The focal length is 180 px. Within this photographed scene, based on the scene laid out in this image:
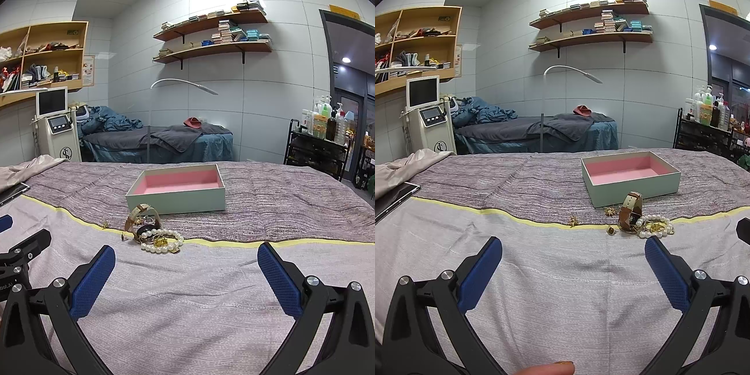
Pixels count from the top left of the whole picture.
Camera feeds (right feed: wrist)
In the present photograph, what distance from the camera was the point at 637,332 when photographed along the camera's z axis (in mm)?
121

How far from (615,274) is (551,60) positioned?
6.455 ft

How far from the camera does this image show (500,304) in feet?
0.523

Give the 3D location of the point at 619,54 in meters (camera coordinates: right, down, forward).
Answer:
(0.474, -1.158, 1.169)

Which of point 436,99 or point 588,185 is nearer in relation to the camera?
point 588,185

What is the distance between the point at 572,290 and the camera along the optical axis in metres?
0.179

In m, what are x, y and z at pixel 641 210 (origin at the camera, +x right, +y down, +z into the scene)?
(0.134, 0.040, 0.282)

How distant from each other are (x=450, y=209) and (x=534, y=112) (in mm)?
1820

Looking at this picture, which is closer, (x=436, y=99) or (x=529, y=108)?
(x=436, y=99)

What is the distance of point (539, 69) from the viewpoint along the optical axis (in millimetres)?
1637

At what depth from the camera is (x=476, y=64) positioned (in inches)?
83.39

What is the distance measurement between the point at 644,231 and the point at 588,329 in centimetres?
17.4

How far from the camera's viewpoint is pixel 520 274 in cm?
19.7

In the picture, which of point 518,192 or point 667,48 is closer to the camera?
point 518,192

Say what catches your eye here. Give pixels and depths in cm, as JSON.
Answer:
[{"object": "leather-strapped watch", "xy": [630, 212], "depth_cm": 24.7}, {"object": "pink-lined rectangular box", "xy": [630, 180], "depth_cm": 31.2}]

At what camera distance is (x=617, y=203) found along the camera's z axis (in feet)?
1.096

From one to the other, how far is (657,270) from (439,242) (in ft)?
1.014

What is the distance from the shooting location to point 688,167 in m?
0.418
